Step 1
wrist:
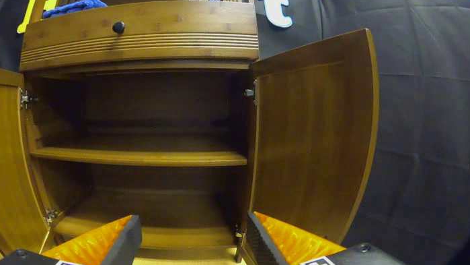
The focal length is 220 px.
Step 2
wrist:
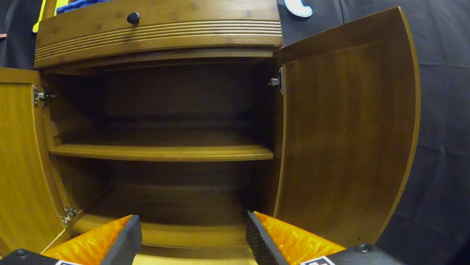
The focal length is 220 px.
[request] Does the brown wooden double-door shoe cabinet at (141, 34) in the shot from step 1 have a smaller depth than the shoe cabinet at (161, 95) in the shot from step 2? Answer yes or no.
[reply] Yes
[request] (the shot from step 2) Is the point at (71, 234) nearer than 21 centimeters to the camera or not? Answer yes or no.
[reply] No
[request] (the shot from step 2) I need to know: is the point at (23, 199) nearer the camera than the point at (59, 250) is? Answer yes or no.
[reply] No
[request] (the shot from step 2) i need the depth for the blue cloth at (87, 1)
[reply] 33 centimeters
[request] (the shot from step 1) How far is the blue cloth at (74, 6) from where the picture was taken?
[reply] 33 centimeters
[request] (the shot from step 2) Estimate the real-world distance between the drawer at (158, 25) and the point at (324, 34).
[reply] 30 centimeters
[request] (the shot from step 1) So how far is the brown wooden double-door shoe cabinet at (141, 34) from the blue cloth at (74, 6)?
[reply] 24 centimeters
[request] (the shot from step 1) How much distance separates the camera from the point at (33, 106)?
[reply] 37 centimeters
